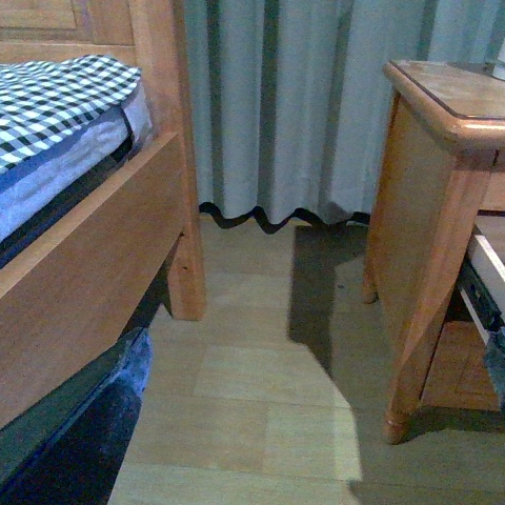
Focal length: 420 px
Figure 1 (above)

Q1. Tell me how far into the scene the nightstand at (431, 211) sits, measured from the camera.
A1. 448 mm

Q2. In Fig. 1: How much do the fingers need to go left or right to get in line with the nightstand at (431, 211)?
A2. right by 156 mm

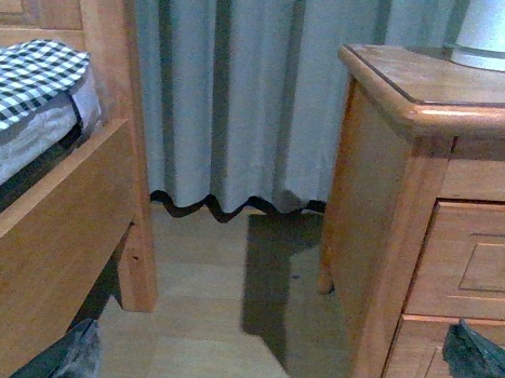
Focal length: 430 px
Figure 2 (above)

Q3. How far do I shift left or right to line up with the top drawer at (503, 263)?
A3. right by 269 mm

